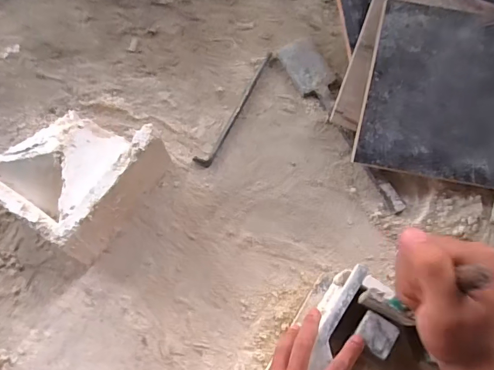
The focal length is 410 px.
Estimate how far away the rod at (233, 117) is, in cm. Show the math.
Edges: (272, 54), (195, 163)
Actual span ~ 21.1 cm
Span in the image = sqrt((272 - 195)**2 + (163 - 54)**2) = 133 px
Distance from the camera = focal length * actual span / span in the image = 410 * 21.1 / 133 = 65.0 cm
